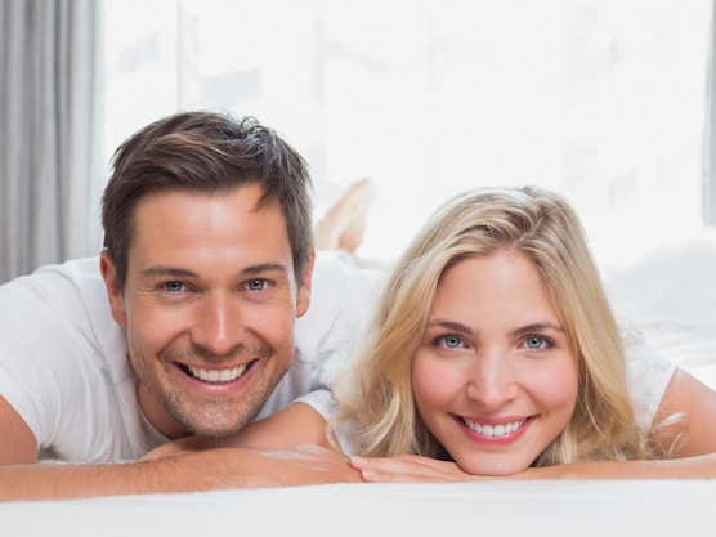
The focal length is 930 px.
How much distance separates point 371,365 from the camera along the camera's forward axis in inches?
63.7

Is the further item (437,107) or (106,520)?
(437,107)

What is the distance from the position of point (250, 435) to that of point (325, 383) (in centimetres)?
25

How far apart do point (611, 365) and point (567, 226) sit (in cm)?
24

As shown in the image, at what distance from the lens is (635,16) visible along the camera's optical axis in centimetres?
467

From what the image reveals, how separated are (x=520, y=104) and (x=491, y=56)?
0.95ft

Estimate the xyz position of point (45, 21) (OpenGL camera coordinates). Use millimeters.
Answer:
(-1515, 1200, -4530)

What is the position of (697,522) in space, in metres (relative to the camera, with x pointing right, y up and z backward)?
(0.36, -0.27, -0.98)

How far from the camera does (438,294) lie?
1.51 metres

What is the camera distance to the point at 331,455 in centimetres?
137

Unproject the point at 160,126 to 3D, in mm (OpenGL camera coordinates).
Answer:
(-355, 254, -1675)

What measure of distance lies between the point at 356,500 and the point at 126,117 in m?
3.99

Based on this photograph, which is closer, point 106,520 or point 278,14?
point 106,520

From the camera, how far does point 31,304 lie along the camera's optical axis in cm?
178

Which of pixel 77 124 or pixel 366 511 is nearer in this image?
pixel 366 511

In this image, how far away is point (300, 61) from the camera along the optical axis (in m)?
4.70

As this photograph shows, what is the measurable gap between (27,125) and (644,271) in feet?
10.5

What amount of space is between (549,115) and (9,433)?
3682 millimetres

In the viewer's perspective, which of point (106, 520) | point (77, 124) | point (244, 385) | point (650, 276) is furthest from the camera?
point (77, 124)

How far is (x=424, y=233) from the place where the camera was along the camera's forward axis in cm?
161

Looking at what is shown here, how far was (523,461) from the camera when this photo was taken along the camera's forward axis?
4.70 feet

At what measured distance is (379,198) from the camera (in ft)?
15.6

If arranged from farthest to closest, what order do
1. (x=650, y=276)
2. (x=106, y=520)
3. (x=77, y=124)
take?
(x=77, y=124) → (x=650, y=276) → (x=106, y=520)
